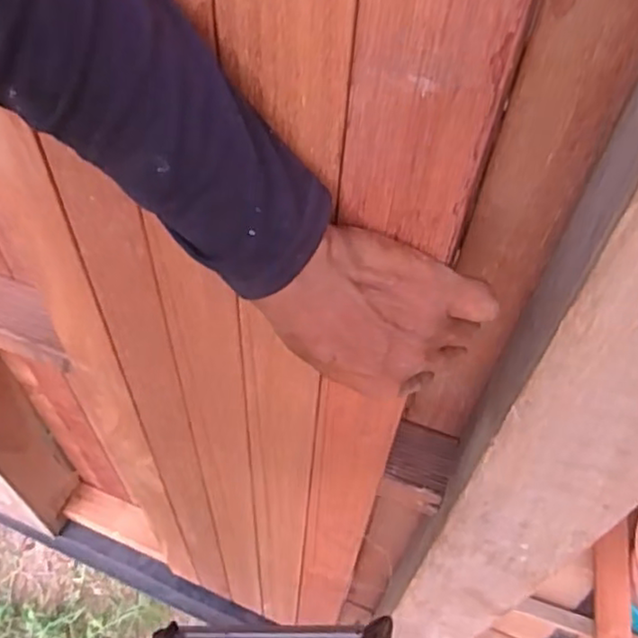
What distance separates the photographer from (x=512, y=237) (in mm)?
444

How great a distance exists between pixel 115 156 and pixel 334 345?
0.148m

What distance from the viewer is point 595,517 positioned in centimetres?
46.3

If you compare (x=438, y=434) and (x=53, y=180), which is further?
(x=438, y=434)

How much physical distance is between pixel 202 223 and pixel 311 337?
0.293ft

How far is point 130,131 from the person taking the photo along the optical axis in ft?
0.932

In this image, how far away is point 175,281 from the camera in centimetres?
48.1

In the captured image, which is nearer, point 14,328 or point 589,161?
point 589,161

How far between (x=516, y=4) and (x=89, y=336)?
0.482 meters

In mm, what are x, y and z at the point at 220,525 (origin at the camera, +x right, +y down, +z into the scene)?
(-139, 284, 925)

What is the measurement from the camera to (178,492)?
2.864 ft

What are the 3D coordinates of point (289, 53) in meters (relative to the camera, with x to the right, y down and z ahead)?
(-0.014, -0.120, 0.299)

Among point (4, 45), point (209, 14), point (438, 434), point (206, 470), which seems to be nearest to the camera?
point (4, 45)

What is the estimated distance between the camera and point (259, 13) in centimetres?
28.8

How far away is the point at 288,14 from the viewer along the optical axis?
0.933 ft

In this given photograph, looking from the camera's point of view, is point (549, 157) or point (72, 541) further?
point (72, 541)

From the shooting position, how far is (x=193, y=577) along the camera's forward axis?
122.8 cm

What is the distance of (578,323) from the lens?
32.6 centimetres

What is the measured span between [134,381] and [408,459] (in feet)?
0.904

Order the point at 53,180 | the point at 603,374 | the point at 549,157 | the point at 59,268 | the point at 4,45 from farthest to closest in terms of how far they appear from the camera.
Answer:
the point at 59,268 > the point at 53,180 > the point at 549,157 > the point at 603,374 > the point at 4,45

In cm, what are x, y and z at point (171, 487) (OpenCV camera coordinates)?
(-19.3, 21.7, 86.3)

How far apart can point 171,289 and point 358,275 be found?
0.192 metres

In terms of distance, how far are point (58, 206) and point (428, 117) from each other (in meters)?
0.282
